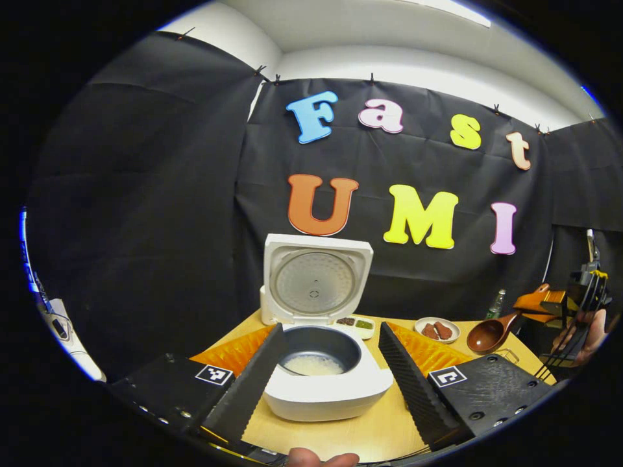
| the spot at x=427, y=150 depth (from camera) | 0.755 metres |
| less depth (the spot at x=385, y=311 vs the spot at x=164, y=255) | the spot at x=164, y=255 |
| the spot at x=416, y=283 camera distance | 0.804 metres |
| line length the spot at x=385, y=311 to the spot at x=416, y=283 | 0.208 metres |
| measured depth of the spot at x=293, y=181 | 0.901 metres |
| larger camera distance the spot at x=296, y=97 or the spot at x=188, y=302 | the spot at x=296, y=97 |
